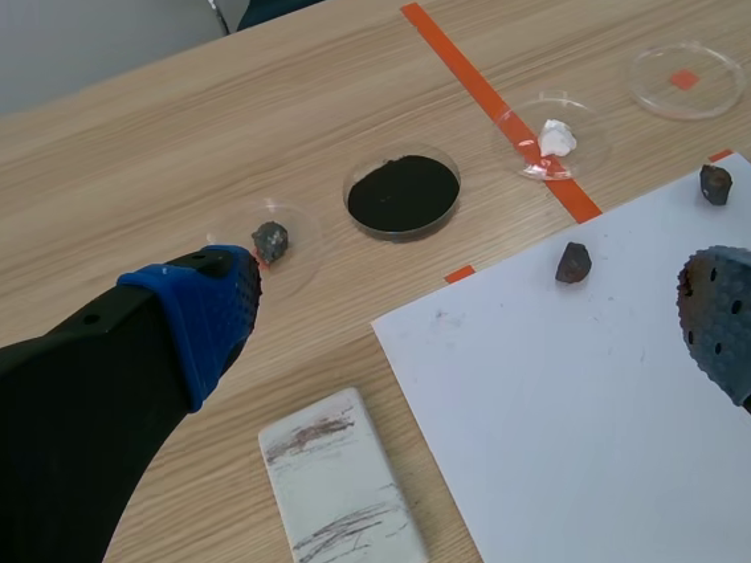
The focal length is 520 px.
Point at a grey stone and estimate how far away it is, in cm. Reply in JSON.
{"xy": [272, 240], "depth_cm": 36.5}
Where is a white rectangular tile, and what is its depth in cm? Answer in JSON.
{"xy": [341, 500], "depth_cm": 26.9}
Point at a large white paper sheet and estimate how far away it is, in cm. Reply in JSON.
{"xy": [617, 420], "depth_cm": 28.8}
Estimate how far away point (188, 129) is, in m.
0.47
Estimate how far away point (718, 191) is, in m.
0.35
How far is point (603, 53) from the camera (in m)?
0.46
